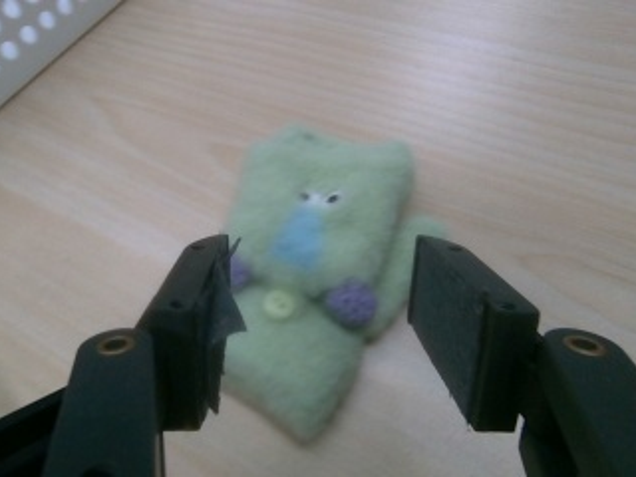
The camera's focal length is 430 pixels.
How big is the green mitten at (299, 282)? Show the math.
Real size ≈ 10.8 cm
Edges: (244, 398), (366, 146)
Apparent size = √((366 - 244)² + (398 - 146)²) = 280 px
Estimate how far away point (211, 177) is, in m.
0.20
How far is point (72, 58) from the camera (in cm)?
26.6
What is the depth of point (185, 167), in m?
0.21
